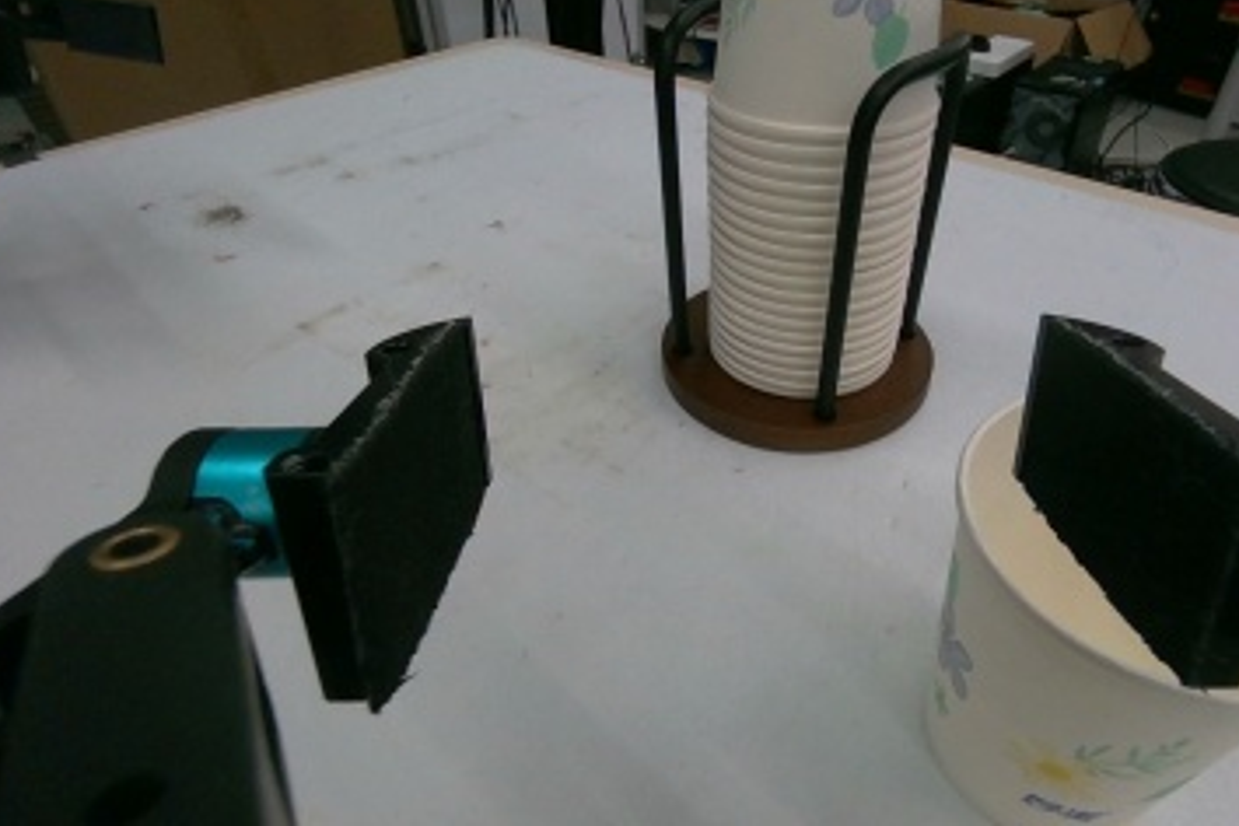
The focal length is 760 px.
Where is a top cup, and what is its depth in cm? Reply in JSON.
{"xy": [813, 40], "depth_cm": 20.3}
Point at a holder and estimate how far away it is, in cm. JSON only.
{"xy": [771, 421], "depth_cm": 26.8}
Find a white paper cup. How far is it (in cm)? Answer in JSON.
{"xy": [1072, 733], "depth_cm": 13.7}
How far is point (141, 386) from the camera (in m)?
0.302
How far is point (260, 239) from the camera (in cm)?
40.1
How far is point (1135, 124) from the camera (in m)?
2.384
